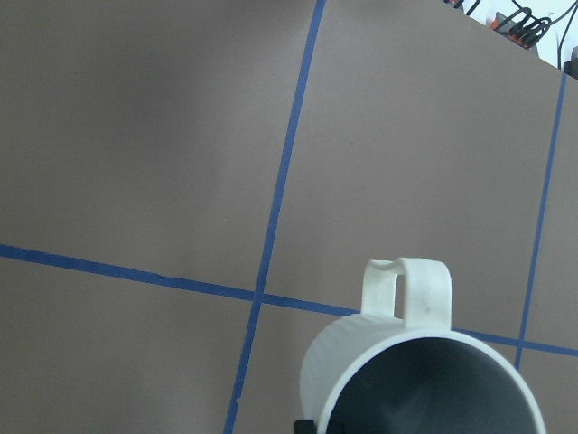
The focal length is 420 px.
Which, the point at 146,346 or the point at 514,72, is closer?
the point at 146,346

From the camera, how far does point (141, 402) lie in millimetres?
384

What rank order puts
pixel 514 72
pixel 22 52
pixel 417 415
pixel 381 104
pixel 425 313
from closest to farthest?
pixel 425 313, pixel 417 415, pixel 22 52, pixel 381 104, pixel 514 72

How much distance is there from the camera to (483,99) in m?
0.553

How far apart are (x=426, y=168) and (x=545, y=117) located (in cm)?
23.2

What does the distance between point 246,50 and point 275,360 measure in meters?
0.318

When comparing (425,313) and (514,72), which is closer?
(425,313)

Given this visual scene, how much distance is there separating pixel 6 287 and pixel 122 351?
10.8 centimetres

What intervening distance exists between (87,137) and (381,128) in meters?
0.311

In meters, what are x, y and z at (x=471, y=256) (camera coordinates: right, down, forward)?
(0.237, 0.048, 0.545)

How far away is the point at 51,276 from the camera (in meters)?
0.356

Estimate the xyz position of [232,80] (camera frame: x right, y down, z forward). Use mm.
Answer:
(-57, -138, 419)

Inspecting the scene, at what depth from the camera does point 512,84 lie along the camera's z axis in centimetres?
57.5

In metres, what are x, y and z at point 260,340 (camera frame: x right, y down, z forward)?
(-0.030, 0.124, 0.430)

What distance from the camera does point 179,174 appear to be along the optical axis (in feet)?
1.306

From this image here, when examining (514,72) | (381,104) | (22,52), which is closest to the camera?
(22,52)

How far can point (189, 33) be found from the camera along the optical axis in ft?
1.318

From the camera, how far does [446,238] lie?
528 millimetres

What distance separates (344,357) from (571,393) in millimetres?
627

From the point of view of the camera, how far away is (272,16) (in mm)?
435

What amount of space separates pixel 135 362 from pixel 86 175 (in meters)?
0.172

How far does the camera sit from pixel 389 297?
0.746 feet
